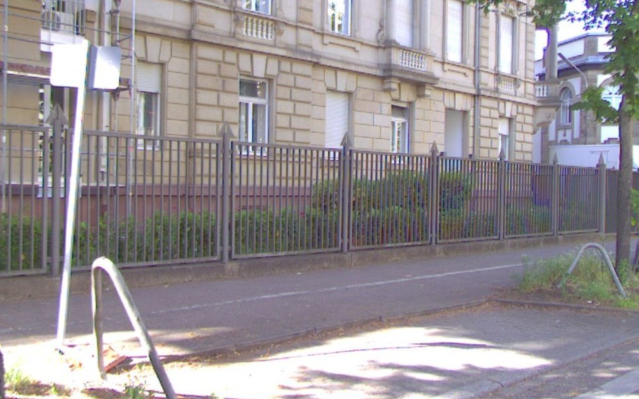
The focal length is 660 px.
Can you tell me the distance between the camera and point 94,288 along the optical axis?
26.8 ft

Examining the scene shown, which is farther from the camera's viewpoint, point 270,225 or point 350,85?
point 350,85

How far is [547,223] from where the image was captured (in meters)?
16.8

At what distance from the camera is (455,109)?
25.1m

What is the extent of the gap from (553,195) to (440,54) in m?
8.12

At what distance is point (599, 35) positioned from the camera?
36.0 m

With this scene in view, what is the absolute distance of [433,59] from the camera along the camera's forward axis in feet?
72.6

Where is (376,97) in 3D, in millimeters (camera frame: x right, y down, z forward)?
(1777, -3071, 20770)

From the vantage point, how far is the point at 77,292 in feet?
26.1

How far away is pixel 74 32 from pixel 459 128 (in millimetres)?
15177

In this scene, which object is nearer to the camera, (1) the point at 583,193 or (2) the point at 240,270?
(2) the point at 240,270

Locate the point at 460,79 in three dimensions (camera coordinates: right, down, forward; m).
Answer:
(5.04, -4.15, 23.84)

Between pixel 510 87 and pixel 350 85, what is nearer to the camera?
pixel 350 85

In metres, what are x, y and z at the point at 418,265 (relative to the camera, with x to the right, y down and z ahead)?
(1.69, 1.09, 11.49)

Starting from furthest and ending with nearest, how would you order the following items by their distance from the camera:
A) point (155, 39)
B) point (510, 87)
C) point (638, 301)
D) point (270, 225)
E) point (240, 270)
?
point (510, 87) → point (155, 39) → point (270, 225) → point (240, 270) → point (638, 301)

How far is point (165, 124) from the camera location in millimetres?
15655

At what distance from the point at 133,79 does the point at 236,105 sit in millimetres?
5915

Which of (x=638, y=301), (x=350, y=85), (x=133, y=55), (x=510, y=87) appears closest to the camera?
(x=638, y=301)

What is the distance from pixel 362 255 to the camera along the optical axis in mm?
11625

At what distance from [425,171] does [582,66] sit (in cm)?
2411

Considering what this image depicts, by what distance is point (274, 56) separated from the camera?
17.6 metres

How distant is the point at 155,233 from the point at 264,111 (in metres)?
9.30

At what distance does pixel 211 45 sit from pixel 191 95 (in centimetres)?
136
